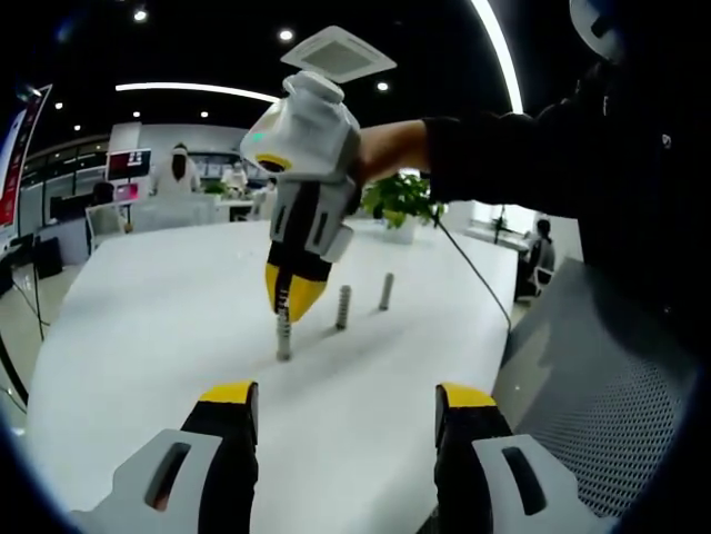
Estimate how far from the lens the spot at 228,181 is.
Approximately 350.2 cm
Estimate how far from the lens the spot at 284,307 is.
Approximately 21.3 cm
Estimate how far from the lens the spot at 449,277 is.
Approximately 60.3 cm
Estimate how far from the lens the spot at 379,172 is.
Approximately 19.7 cm
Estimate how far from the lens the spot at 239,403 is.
Approximately 7.4 cm
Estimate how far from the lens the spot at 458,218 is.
Approximately 410.1 cm
